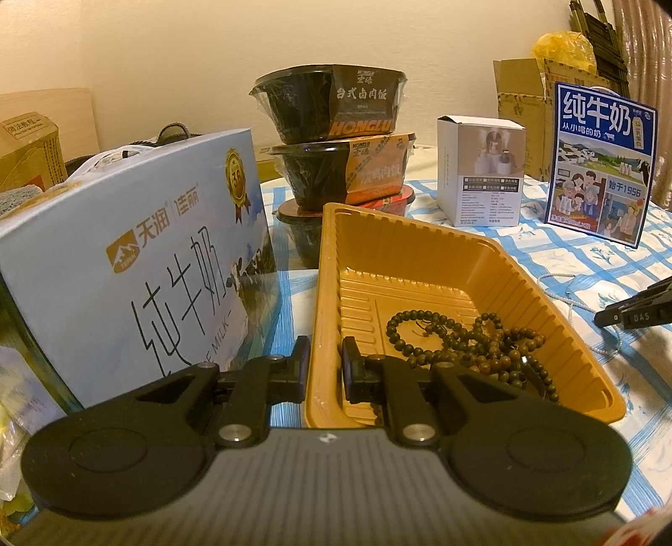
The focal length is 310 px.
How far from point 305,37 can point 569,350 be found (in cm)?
128.9

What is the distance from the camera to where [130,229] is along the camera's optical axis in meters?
0.109

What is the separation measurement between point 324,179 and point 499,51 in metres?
1.399

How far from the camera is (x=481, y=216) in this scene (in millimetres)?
516

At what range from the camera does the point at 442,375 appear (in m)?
0.082

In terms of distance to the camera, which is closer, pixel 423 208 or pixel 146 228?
pixel 146 228

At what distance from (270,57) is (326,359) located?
124.6cm

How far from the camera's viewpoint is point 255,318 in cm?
26.9

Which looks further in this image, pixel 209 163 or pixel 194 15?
pixel 194 15

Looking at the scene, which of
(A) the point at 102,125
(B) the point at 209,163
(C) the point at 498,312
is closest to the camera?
(B) the point at 209,163

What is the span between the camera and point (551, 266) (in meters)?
0.383

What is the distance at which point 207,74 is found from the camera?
100.9 cm

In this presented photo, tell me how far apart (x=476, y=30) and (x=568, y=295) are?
4.452 ft

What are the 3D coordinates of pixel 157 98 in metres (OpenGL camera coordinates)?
(-0.692, 0.687, -1.019)

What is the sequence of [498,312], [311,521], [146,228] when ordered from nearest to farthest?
1. [311,521]
2. [146,228]
3. [498,312]

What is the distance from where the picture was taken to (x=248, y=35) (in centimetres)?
95.8

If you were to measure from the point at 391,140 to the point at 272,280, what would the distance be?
9.18 inches

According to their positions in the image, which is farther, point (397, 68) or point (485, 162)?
point (397, 68)

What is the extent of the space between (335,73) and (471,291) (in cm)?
30.2

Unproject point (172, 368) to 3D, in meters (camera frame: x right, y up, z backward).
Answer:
(-0.072, -0.048, -0.128)

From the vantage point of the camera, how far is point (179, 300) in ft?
0.472

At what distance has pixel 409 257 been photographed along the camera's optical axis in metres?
0.352

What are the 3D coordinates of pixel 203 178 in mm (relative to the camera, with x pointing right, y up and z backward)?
(-77, 55, -181)
